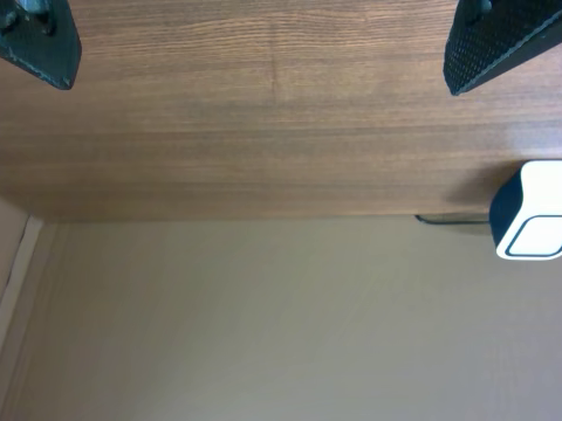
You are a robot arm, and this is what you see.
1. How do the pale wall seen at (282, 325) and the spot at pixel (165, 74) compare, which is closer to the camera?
The spot at pixel (165, 74).
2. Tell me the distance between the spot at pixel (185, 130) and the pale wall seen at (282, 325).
32.8 centimetres.
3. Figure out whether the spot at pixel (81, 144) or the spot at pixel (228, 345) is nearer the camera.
The spot at pixel (81, 144).
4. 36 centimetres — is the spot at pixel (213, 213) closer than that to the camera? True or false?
False.
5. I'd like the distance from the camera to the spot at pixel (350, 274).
60.7 centimetres.
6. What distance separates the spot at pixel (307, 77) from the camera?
35.7 centimetres.
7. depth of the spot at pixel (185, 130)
43.6 centimetres.
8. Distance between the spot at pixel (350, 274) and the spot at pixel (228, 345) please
22.0 centimetres.
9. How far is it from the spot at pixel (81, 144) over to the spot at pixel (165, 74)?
18.8 centimetres.
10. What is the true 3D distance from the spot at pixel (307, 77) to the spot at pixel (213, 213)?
35.2 centimetres.
